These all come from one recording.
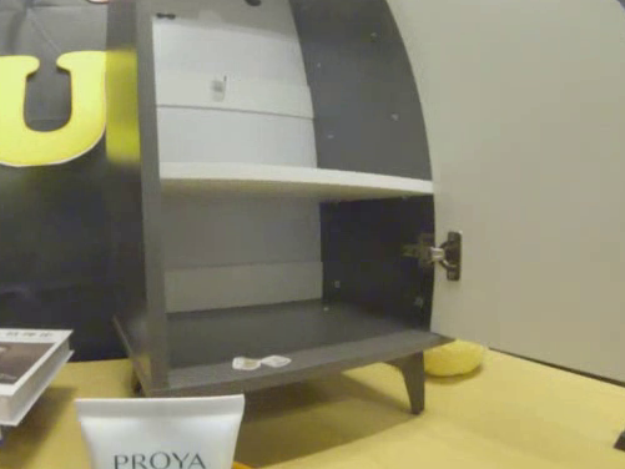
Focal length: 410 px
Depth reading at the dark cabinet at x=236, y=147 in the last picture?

The camera sees the dark cabinet at x=236, y=147 in the last picture at a depth of 26.9 in.

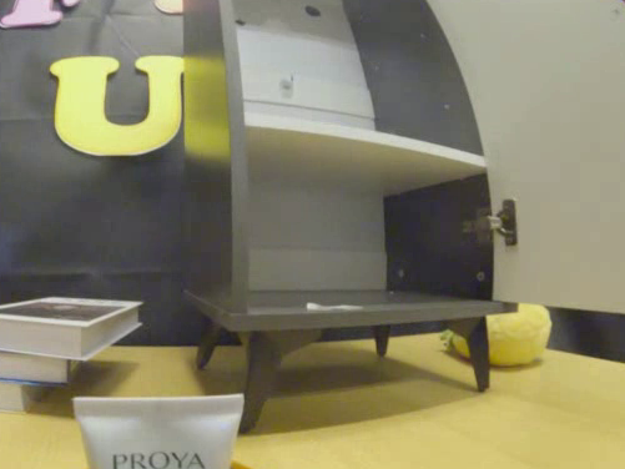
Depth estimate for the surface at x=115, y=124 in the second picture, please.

Relative to the camera, the surface at x=115, y=124 in the second picture sits at a depth of 32.0 in.

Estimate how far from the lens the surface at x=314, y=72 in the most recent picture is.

From where the picture was taken, the surface at x=314, y=72 in the most recent picture is about 31.1 in away.

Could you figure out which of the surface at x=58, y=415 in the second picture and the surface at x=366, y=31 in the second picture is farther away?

Of the surface at x=58, y=415 in the second picture and the surface at x=366, y=31 in the second picture, the one sitting further away is the surface at x=366, y=31 in the second picture.

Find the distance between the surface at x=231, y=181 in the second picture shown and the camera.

By my estimate, the surface at x=231, y=181 in the second picture shown is 14.6 in from the camera.

